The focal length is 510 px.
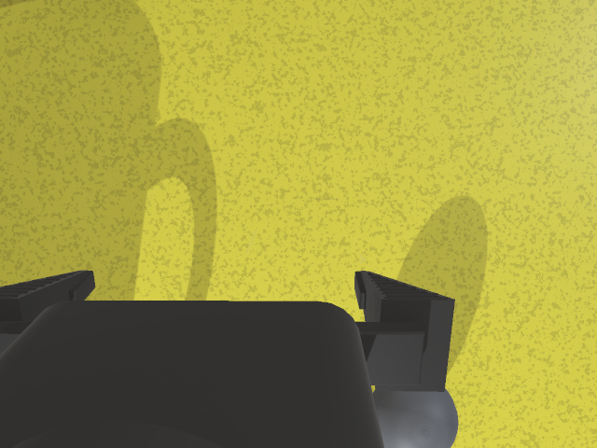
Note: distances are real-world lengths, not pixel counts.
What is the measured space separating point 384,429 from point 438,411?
28mm

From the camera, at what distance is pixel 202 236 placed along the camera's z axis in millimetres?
290

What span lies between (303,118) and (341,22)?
6.1 centimetres

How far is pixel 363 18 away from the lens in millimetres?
298

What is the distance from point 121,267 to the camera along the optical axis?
11.32 inches

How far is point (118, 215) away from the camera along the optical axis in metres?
0.288

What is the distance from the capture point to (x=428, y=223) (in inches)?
11.71

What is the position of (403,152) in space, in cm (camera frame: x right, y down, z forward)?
(6.1, -4.2, 29.8)

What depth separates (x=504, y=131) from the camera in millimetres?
301

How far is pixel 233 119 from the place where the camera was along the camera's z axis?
293 mm

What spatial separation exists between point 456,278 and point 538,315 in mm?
54

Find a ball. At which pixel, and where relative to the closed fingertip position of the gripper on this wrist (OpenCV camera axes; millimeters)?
[416, 418], offset (83, 76, 73)

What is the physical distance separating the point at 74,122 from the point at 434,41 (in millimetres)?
213

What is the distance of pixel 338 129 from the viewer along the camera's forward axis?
29.6cm

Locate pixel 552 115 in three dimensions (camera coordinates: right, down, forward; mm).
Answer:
(151, -65, 303)
